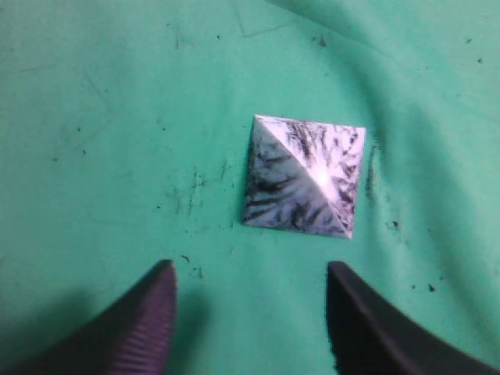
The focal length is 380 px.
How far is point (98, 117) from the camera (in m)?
0.211
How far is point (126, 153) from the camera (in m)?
0.212
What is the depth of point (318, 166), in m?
0.205
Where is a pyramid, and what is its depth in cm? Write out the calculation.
Position in the image: (302, 175)
Endpoints: (295, 230), (310, 121)
Span in the image = sqrt((310 - 295)**2 + (230 - 121)**2) = 110 px
Actual span ~ 5.9 cm
Distance = focal length * actual span / span in the image = 380 * 5.9 / 110 = 20.4 cm
